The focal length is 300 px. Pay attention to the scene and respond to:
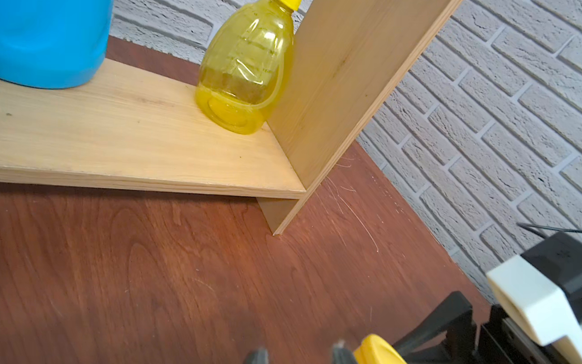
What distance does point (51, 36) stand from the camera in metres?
0.199

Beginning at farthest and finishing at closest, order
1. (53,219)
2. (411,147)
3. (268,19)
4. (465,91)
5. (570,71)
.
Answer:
(411,147) → (465,91) → (570,71) → (268,19) → (53,219)

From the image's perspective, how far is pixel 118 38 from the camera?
1.567 feet

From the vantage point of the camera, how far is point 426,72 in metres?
0.728

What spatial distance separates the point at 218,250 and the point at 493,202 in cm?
60.3

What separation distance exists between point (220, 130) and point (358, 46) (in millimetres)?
163

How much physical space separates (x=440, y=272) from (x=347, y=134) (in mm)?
397

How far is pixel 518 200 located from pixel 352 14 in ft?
1.762

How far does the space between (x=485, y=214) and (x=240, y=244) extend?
573 mm

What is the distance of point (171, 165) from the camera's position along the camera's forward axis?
0.817 feet

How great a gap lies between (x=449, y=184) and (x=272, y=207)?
507mm

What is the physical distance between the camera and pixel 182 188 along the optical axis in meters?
0.247

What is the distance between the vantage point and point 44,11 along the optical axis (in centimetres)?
18.8

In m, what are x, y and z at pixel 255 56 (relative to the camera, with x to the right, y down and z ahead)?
(-0.034, -0.113, 0.295)

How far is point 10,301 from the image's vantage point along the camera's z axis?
19.6 centimetres

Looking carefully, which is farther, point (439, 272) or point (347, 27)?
point (439, 272)

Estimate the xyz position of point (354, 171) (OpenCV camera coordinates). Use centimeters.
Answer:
(13.6, -2.0, 64.0)

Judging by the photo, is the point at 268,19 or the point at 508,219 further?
the point at 508,219

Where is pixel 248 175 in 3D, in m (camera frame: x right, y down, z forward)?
(-0.042, -0.006, 0.297)

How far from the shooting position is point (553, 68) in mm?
563

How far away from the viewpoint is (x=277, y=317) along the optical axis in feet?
0.970

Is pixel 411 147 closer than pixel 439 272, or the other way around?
pixel 439 272

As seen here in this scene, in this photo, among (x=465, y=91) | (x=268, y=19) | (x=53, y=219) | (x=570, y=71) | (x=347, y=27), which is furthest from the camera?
(x=465, y=91)
